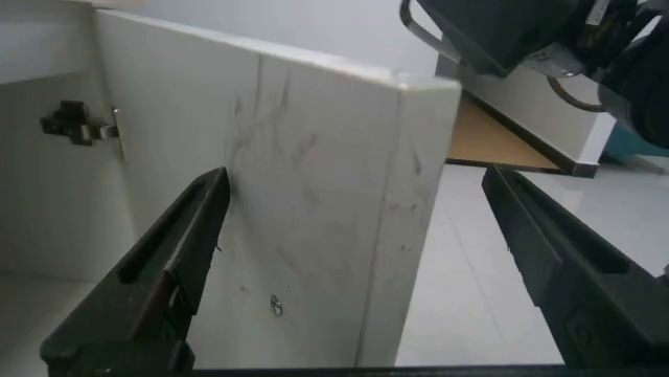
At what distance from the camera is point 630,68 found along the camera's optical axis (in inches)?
6.70

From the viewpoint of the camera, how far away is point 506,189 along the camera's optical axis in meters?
0.10

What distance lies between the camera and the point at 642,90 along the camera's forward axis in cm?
17.0

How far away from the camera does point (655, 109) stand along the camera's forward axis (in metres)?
0.17

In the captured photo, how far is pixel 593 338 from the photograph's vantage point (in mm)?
70

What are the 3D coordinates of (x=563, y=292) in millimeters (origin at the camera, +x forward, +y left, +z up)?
(76, -52, -23)

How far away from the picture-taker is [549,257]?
0.262 feet

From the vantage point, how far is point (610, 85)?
0.595 feet

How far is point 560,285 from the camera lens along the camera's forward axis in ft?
0.25

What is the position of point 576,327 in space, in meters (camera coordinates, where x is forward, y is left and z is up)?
(0.073, -0.053, -0.029)

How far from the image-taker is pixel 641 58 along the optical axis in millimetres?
166
